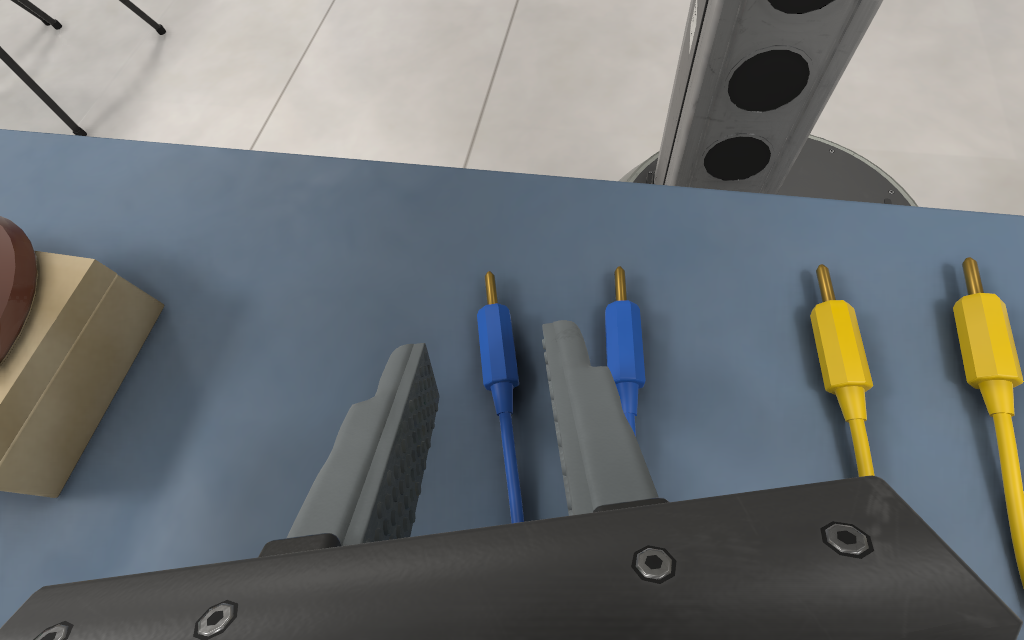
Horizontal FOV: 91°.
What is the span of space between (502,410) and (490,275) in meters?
0.054

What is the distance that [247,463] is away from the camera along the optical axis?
17.9 cm

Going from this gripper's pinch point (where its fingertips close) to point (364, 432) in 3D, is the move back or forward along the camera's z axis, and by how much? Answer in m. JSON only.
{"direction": "back", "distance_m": 0.043}

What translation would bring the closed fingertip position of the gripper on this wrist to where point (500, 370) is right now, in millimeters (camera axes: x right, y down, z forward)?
(3, 5, 19)

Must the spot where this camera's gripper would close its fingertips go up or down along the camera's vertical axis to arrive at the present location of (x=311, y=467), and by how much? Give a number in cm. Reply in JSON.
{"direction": "down", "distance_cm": 3.9}

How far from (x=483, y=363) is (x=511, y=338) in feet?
0.044

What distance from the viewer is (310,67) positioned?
58.45 inches

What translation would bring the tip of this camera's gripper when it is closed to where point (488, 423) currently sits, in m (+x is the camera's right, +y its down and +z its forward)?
(-0.001, 0.024, 0.024)

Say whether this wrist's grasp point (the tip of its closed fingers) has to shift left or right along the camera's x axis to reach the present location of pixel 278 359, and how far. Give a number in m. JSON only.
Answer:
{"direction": "left", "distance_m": 0.085}

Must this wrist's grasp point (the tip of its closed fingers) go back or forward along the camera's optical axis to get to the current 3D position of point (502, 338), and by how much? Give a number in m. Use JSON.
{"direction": "forward", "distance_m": 0.024}

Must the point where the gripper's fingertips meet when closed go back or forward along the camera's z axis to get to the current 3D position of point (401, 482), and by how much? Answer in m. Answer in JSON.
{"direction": "back", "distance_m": 0.047}

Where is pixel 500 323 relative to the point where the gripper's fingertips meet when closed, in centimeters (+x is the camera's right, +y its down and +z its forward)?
(0.3, -1.1, 2.7)

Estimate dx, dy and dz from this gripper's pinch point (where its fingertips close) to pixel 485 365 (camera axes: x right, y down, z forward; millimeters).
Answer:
(-2, 3, 22)

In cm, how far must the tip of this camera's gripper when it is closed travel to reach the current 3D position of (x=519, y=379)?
3.3

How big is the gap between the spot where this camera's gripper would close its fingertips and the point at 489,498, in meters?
0.048

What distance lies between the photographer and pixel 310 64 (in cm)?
149.1

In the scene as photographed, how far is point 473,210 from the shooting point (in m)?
0.218

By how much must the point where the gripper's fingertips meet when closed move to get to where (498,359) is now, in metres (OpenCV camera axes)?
(0.002, 0.001, 0.021)

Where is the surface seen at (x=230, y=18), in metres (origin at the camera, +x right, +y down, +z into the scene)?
(-0.923, -0.988, 1.642)
